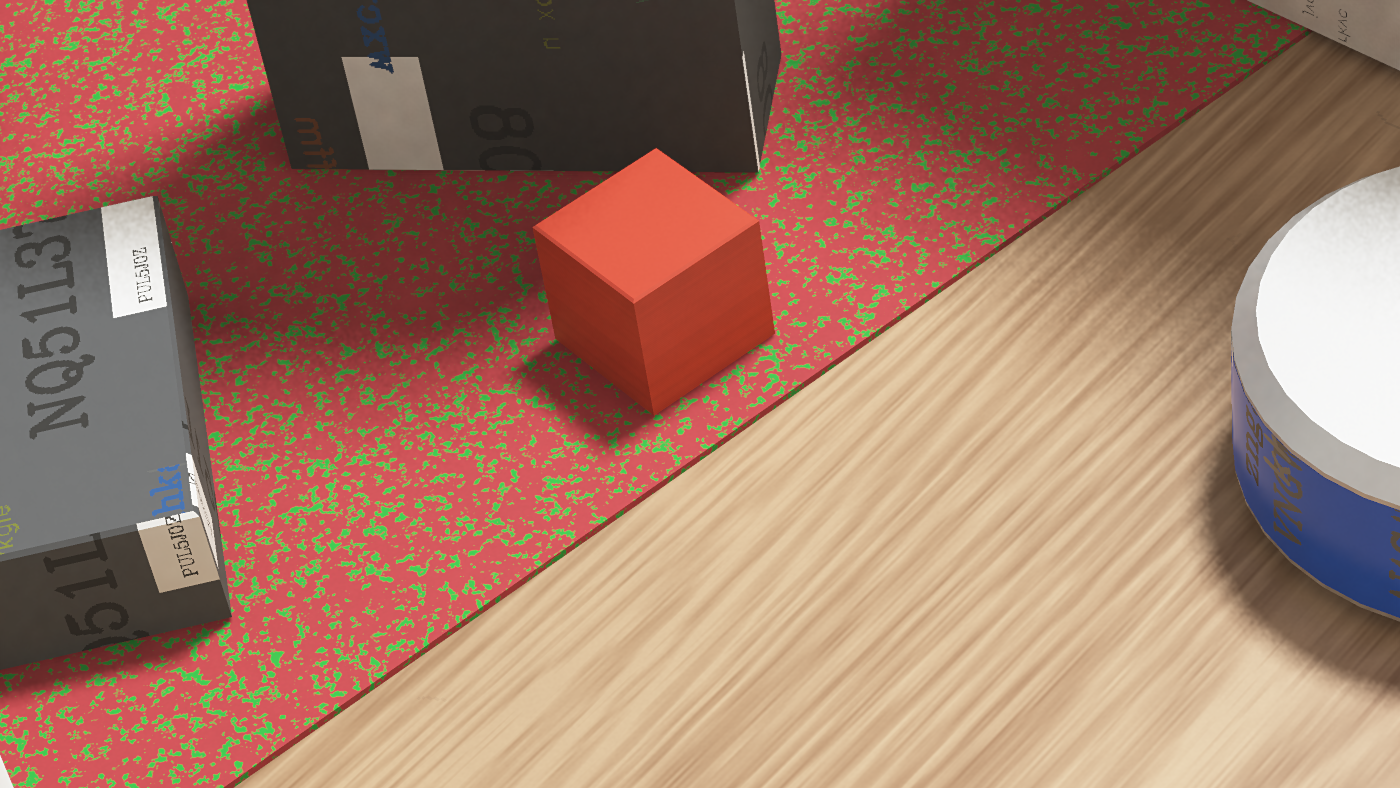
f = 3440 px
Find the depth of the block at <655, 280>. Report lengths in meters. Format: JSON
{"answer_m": 0.591}
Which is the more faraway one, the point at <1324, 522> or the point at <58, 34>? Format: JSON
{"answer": "point at <58, 34>"}
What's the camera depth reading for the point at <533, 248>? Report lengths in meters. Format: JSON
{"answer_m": 0.644}
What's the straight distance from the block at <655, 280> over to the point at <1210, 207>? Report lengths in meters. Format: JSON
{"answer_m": 0.110}
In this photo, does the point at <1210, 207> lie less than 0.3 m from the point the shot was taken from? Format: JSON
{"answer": false}
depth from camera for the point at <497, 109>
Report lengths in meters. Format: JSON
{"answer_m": 0.648}
